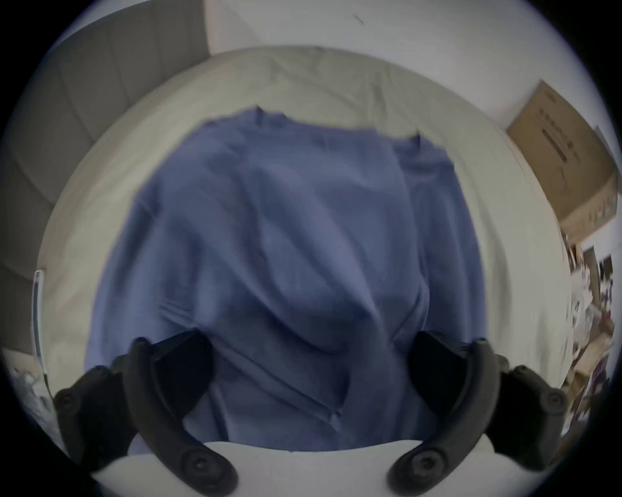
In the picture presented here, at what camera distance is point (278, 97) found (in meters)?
0.150

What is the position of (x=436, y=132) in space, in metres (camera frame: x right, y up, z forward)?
(0.147, 0.138, 0.154)

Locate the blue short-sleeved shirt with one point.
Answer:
[287, 251]

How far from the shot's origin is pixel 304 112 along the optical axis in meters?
0.139

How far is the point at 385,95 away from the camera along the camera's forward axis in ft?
0.586

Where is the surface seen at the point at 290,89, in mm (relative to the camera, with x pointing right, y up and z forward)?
(-24, 183, 158)

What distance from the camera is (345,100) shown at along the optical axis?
15.5 cm

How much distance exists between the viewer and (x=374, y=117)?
5.69 inches

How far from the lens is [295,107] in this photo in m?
0.142

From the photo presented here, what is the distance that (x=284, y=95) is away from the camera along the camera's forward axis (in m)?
0.152

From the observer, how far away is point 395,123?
14.5cm
